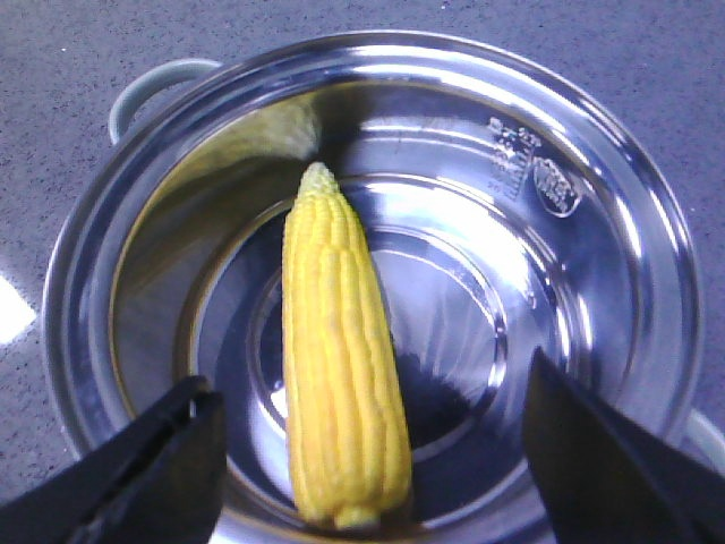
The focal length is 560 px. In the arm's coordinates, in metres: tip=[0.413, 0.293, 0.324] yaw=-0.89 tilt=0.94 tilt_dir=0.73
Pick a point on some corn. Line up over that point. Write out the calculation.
Corn: at (348, 444)
Spot straight below the gripper: (393, 502)
Error right in the picture ~ -0.015 m
Error up in the picture ~ 0.018 m
Picture right, in the arm's axes = (cos(yaw), sin(yaw)) = (cos(-0.89), sin(-0.89)) = (0.629, -0.777)
Picture up, in the arm's axes = (-sin(yaw), cos(yaw)) = (0.777, 0.629)
Move = error right * picture right + error up * picture up = -0.015 * (0.629, -0.777) + 0.018 * (0.777, 0.629) = (0.005, 0.023) m
Goal = tip + move = (0.413, 0.293) + (0.005, 0.023) = (0.418, 0.316) m
Distance to move = sqrt(0.005**2 + 0.023**2) = 0.024 m
Lined up before the move (within 0.02 m)? 0.024 >= 0.02, so no
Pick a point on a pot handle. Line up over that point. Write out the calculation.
Pot handle: at (160, 78)
Spot straight below the gripper: (393, 502)
Error right in the picture ~ -0.104 m
Error up in the picture ~ 0.187 m
Picture right, in the arm's axes = (cos(yaw), sin(yaw)) = (cos(-0.89), sin(-0.89)) = (0.629, -0.777)
Picture up, in the arm's axes = (-sin(yaw), cos(yaw)) = (0.777, 0.629)
Move = error right * picture right + error up * picture up = -0.104 * (0.629, -0.777) + 0.187 * (0.777, 0.629) = (0.080, 0.198) m
Goal = tip + move = (0.413, 0.293) + (0.080, 0.198) = (0.493, 0.491) m
Distance to move = sqrt(0.080**2 + 0.198**2) = 0.214 m
Lined up before the move (within 0.02 m)? 0.214 >= 0.02, so no
